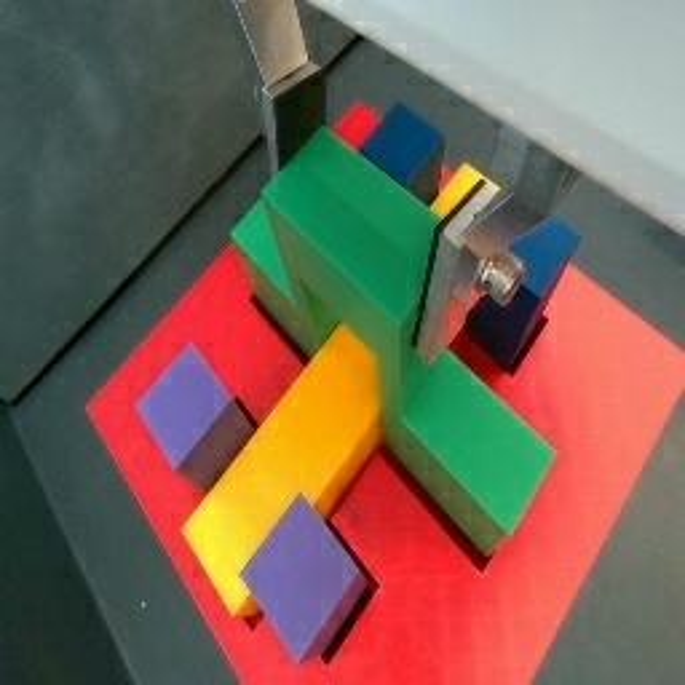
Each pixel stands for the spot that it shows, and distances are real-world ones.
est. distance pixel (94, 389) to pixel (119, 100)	0.163 m
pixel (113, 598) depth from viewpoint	0.252 m
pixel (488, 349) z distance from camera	0.213 m
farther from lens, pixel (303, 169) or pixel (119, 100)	Pixel (119, 100)
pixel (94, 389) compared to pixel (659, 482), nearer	Pixel (659, 482)
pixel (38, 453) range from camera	0.293 m
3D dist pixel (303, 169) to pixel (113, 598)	0.227 m
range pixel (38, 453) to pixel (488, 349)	0.304 m
